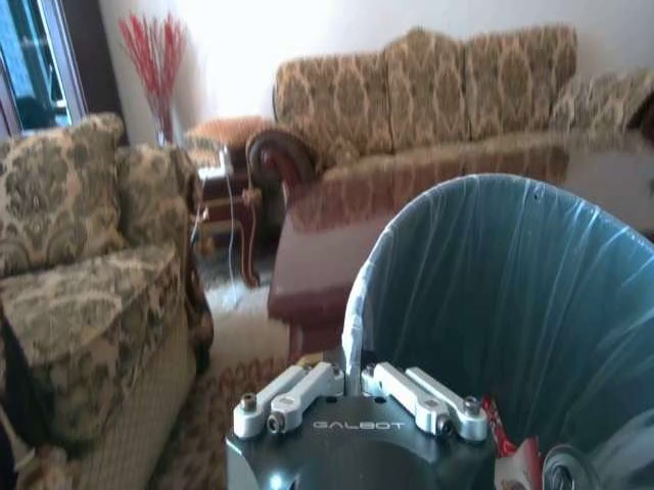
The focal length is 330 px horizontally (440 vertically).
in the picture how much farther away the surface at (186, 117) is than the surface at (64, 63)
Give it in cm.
approximately 50 cm

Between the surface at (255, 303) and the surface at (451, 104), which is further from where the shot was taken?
the surface at (451, 104)

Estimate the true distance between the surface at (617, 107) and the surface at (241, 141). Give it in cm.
approximately 211 cm

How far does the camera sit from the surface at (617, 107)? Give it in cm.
approximately 178 cm

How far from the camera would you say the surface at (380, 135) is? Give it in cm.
approximately 224 cm

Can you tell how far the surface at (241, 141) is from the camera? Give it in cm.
approximately 205 cm

